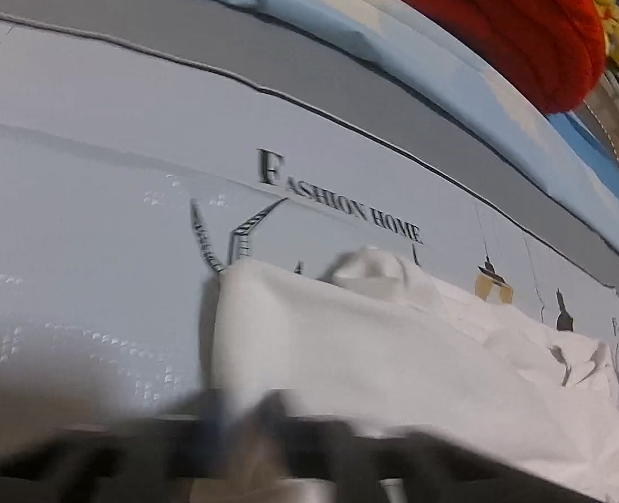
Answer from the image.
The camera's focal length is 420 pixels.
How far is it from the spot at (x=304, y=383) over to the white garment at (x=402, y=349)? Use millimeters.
51 millimeters

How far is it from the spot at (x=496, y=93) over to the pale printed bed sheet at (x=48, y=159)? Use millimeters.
518 millimeters

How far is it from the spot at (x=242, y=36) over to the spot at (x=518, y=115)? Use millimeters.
410 millimeters

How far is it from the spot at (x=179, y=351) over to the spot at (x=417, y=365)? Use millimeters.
108 millimeters

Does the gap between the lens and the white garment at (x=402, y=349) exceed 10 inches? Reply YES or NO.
NO

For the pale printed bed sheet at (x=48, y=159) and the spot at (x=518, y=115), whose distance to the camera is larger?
The spot at (x=518, y=115)

